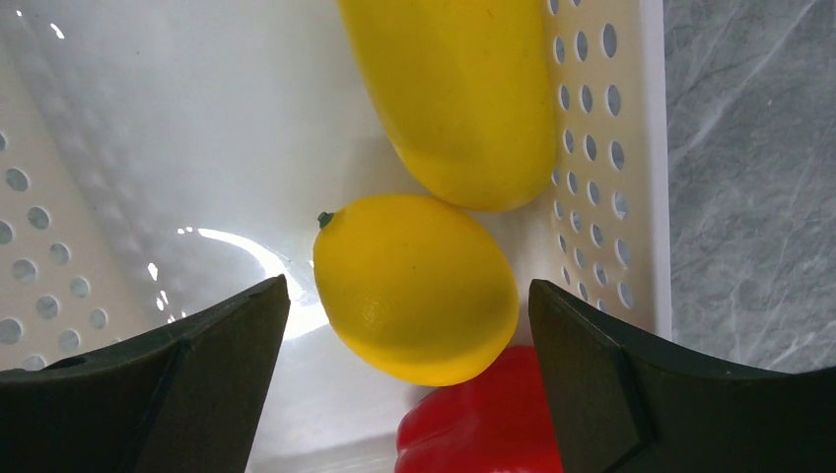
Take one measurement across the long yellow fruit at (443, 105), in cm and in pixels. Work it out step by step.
Physical size ≈ 5.9 cm
Opposite edges: (374, 105), (554, 105)
Size in pixels = 554 - 374 = 180 px
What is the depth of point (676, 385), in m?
0.062
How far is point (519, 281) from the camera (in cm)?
20.6
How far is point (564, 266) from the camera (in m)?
0.182
